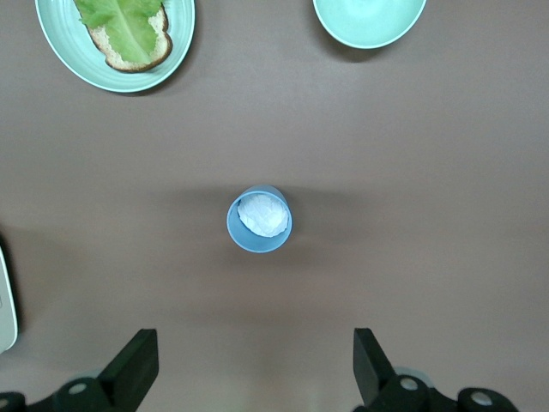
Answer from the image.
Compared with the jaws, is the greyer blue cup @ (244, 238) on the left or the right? left
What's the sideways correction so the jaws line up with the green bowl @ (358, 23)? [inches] 4.5 to the right
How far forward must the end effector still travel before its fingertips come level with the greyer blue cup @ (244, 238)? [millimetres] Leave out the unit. 272
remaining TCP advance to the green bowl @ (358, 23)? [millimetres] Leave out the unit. 285
